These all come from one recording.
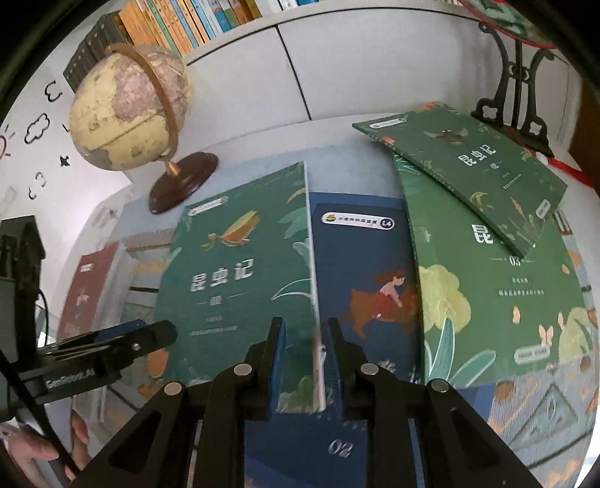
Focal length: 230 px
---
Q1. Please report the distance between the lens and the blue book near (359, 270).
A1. 0.151m

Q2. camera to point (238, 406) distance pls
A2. 0.063m

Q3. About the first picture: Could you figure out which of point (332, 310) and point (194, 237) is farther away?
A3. Point (194, 237)

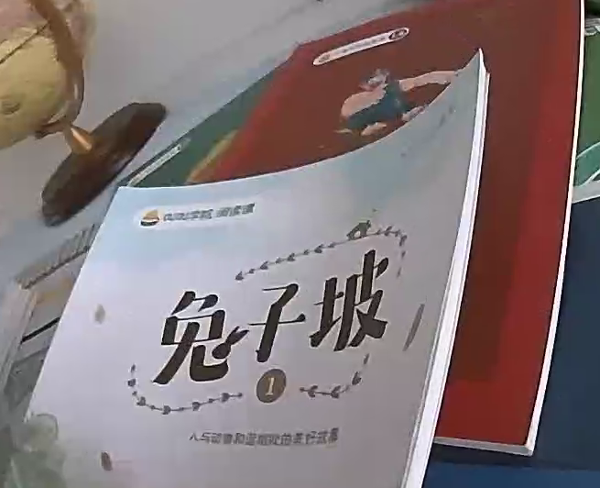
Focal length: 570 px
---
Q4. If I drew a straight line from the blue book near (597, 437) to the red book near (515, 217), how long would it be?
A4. 0.062m

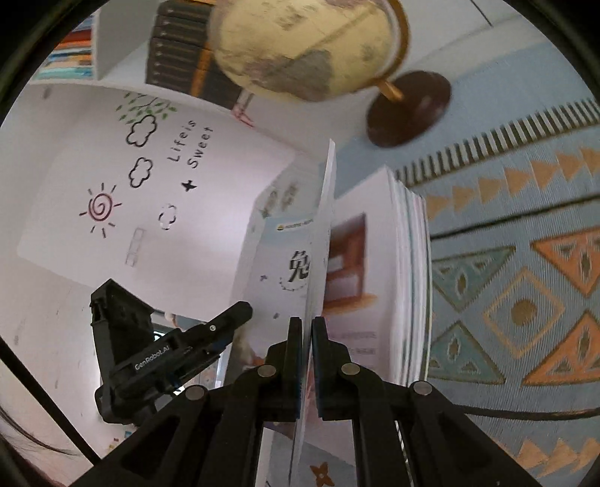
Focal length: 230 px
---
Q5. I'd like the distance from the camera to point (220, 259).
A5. 1.477m

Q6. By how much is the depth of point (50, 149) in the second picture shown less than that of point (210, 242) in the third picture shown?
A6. 0.841m

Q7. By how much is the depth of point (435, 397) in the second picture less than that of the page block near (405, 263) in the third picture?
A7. 0.037m

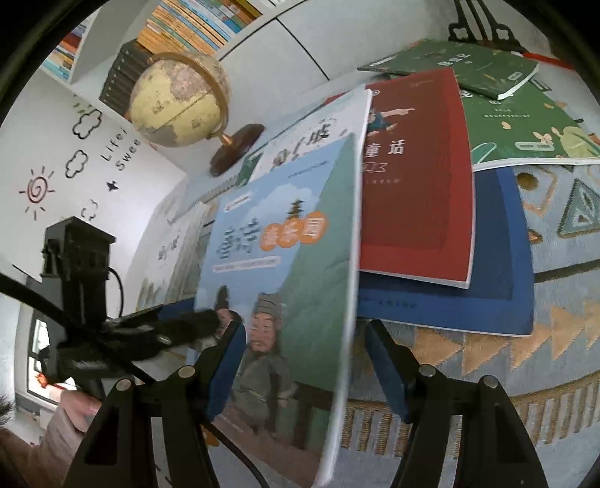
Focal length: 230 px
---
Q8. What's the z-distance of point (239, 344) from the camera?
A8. 0.102m

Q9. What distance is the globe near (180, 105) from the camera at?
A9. 0.244m

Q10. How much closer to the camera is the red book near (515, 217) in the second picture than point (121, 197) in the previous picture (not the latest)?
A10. 0.987m

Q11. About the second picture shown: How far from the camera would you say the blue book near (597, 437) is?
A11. 0.105m

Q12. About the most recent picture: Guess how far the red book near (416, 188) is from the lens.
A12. 0.116m

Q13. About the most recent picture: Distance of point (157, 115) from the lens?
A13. 0.242m

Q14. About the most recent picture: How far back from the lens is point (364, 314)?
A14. 0.121m

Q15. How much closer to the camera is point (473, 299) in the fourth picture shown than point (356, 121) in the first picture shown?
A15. 0.192m

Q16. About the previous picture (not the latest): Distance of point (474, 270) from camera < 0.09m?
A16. No

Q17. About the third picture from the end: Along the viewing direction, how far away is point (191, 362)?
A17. 0.174m

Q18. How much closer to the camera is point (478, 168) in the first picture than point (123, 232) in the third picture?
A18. 0.977m

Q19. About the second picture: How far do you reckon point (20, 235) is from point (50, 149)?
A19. 0.135m

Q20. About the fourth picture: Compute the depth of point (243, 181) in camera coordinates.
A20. 0.299m

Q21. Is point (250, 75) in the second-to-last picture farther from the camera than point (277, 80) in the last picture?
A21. No

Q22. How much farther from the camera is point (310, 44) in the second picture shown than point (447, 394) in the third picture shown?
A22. 0.203m

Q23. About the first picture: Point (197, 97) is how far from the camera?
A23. 0.286m

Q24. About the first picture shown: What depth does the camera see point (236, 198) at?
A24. 0.241m

